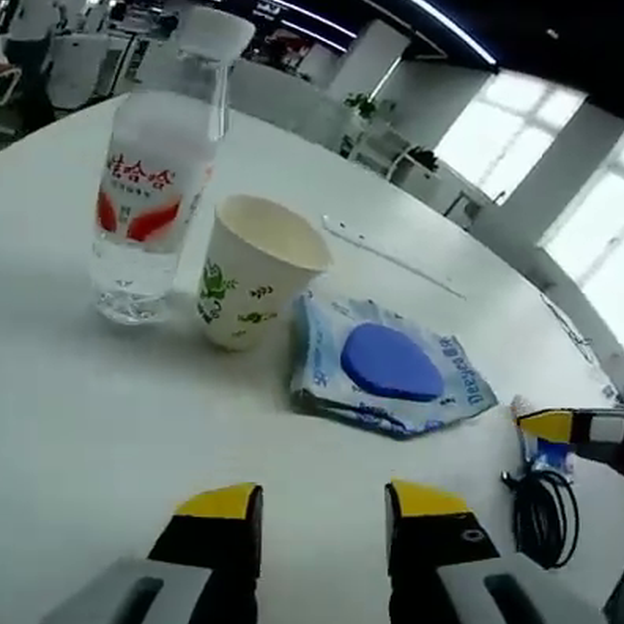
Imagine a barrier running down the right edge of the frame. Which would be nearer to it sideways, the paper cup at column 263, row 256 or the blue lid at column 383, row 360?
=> the blue lid
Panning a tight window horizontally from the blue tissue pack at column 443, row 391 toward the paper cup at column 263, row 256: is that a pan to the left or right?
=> left
